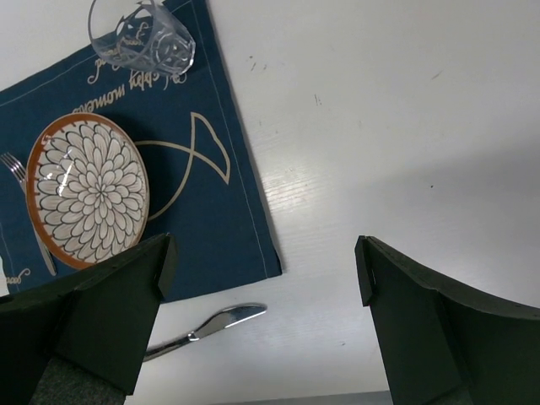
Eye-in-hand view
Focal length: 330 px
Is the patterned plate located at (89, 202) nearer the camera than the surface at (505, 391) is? No
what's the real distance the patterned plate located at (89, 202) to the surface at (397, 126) 41.6 centimeters
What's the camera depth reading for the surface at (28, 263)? 51.8 centimeters
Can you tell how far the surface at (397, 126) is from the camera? 34.7 centimeters
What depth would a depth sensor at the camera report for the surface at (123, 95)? 43.8 centimeters
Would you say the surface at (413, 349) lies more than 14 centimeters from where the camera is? No
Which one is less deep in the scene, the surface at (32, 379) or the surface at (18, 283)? The surface at (32, 379)
